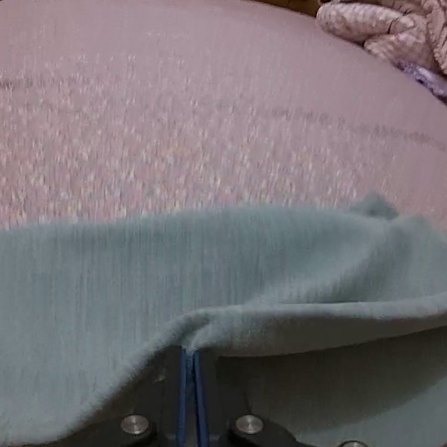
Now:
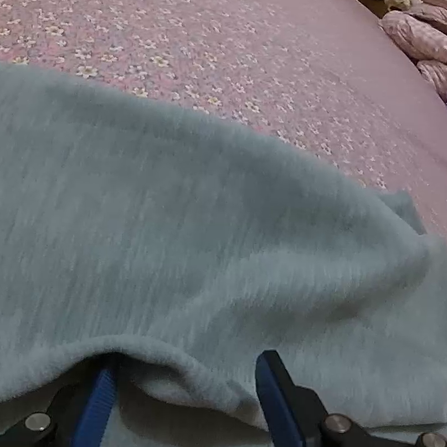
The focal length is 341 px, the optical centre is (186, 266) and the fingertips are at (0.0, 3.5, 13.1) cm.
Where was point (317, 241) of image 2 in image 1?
[292, 269]
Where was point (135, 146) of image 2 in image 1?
[128, 257]
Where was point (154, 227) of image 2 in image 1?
[163, 312]
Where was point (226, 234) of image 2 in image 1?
[220, 294]
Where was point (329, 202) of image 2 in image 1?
[290, 236]
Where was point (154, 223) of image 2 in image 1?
[162, 309]
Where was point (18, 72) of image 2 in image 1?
[26, 231]
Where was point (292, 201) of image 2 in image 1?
[261, 248]
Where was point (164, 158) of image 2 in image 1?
[152, 257]
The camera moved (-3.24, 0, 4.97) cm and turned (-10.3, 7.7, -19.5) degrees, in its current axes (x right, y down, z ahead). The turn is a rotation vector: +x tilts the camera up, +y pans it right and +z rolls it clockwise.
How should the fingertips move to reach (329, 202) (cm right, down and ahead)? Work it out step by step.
In image 1: (290, 236)
Lens distortion: too large to triangulate
Depth by eye ≈ 17.7 cm
Right of the camera ≈ 8.0 cm
Down from the camera ≈ -3.6 cm
From the fingertips = (right, down, depth) - fingertips = (8.0, -3.6, 17.7) - (0.0, 3.5, 13.1) = (8.0, -7.1, 4.6) cm
If I closed now, would that point be between the fingertips? no
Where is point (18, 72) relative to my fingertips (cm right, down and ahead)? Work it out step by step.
In image 1: (26, 231)
Lens distortion: too large to triangulate
Depth by eye ≈ 14.3 cm
Right of the camera ≈ -8.9 cm
Down from the camera ≈ -10.3 cm
From the fingertips = (right, down, depth) - fingertips = (-8.9, -10.3, 14.3) - (0.0, 3.5, 13.1) = (-8.9, -13.8, 1.2) cm
If I closed now, would that point be between the fingertips? no
